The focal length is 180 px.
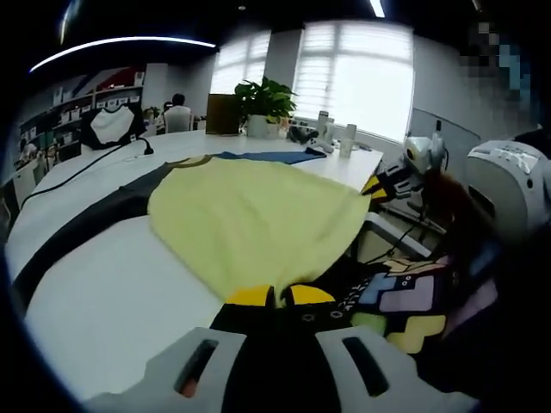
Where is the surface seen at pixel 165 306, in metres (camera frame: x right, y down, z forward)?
(-0.088, 0.078, 0.100)

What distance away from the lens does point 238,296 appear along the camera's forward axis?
8.8 cm

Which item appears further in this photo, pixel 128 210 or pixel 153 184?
pixel 153 184

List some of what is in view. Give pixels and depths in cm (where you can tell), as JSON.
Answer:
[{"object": "black cable", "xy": [91, 166]}, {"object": "pale yellow garment", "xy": [254, 215], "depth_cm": 22.3}, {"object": "white table", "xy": [103, 284]}, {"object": "white machine", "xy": [508, 185]}, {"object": "potted plant", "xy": [263, 99], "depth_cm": 87.1}]

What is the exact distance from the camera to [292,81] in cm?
232.0

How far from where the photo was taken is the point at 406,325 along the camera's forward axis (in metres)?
0.11

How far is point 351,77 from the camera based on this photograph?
73.33 inches

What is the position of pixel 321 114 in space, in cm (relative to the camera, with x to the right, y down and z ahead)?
(25.8, -58.1, 105.7)

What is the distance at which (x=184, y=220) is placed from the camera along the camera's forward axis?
0.19 meters

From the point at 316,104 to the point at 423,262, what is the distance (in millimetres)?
2630

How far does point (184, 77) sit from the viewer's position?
3777 mm

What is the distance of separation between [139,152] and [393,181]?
77.6cm

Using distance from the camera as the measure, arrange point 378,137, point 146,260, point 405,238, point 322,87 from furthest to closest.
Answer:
point 322,87 → point 378,137 → point 405,238 → point 146,260

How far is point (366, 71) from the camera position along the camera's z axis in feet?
5.62

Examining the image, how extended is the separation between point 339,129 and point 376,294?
2390 millimetres

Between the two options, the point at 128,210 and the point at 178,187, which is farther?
the point at 178,187

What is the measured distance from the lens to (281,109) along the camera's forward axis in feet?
3.12

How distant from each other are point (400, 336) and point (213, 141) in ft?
2.76
